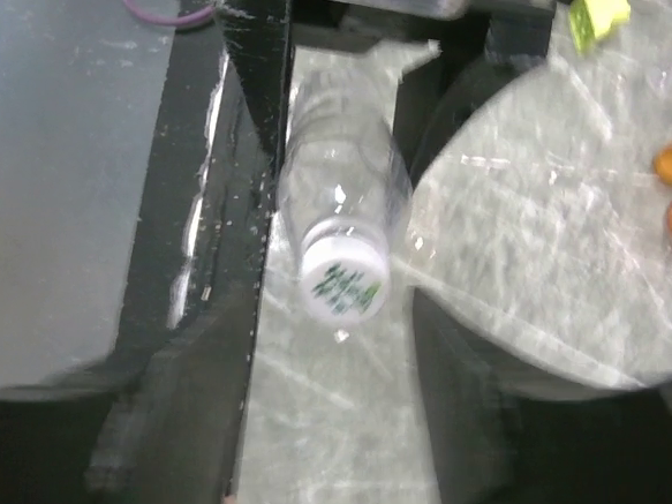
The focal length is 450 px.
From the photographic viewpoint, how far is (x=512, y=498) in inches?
2.51

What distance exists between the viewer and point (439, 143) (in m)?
0.184

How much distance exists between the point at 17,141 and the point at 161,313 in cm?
21.8

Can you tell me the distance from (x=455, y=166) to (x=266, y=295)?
0.686 ft

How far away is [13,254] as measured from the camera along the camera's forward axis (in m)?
0.400

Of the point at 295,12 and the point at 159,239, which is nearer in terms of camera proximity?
the point at 295,12

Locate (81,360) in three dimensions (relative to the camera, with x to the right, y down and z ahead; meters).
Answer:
(-0.213, 0.090, 0.381)

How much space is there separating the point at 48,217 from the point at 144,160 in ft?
0.320

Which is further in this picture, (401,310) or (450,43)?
(401,310)

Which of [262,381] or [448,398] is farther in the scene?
[262,381]

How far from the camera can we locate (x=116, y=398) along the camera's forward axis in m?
0.065

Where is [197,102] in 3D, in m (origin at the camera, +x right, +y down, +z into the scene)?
(-0.131, -0.142, 0.427)

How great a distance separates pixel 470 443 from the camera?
0.075 meters

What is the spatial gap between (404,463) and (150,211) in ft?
1.003

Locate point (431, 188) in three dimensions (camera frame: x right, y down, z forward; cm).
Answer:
(8.8, -5.8, 41.4)

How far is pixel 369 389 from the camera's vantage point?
1.248ft

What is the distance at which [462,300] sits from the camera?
39.4 cm

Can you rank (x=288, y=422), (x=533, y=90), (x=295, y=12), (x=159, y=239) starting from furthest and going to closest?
(x=533, y=90)
(x=159, y=239)
(x=288, y=422)
(x=295, y=12)

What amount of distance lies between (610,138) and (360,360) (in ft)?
1.039

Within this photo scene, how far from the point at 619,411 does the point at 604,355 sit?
16.11 inches

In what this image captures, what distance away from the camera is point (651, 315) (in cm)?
39.1

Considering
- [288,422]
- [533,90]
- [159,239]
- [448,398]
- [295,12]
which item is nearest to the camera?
[448,398]

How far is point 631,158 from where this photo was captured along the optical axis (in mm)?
420
